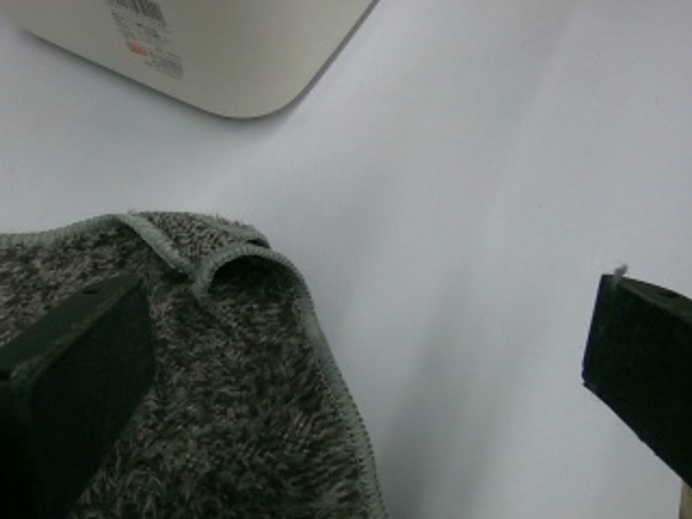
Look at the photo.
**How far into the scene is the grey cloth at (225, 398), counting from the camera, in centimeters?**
12.8 cm

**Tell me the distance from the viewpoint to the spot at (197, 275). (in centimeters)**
13.3 cm

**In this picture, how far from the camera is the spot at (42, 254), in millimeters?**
166 mm

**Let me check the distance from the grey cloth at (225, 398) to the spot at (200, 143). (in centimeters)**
12.5 cm

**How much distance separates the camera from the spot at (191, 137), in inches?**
8.2 in

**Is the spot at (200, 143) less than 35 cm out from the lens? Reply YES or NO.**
YES

